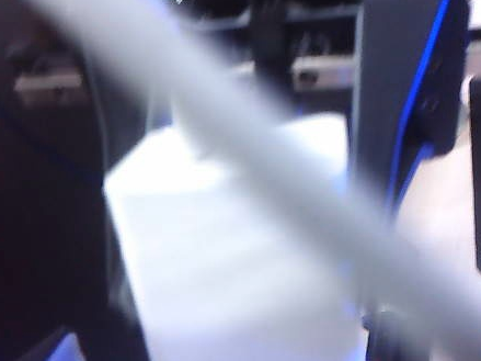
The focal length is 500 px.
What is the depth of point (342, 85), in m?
0.16
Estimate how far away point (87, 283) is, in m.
0.36
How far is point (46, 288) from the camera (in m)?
0.34
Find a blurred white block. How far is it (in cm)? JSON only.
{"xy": [238, 257], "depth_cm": 8.8}
